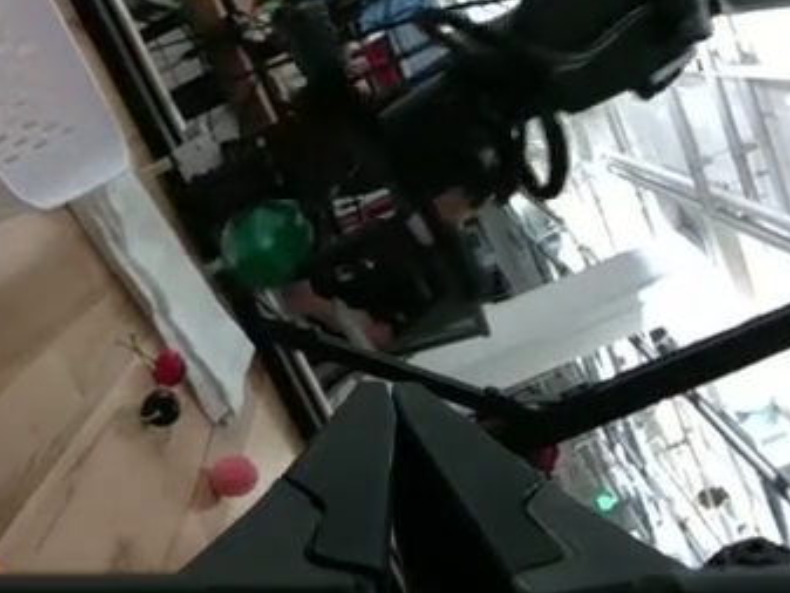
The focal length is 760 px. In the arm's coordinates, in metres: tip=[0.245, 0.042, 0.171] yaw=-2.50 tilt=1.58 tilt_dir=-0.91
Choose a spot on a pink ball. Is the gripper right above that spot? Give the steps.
Pink ball: pixel (230, 474)
Going straight down, the gripper lands: left of the image
Error right in the image ≈ 0.178 m
Error up in the image ≈ 0.357 m
Image right, in the arm's axes = (cos(yaw), sin(yaw)) = (cos(-2.50), sin(-2.50)) = (-0.801, -0.598)
Image up, in the arm's axes = (-sin(yaw), cos(yaw)) = (0.598, -0.801)
Move = error right × image right + error up × image up = 0.178 × (-0.801, -0.598) + 0.357 × (0.598, -0.801) = (0.071, -0.392) m
Goal = tip + move = (0.245, 0.042) + (0.071, -0.392) = (0.316, -0.350) m
Length of the move = √(0.071² + (-0.392)²) = 0.398 m
Lined up (within 0.02 m)? 0.398 ≥ 0.02, so no
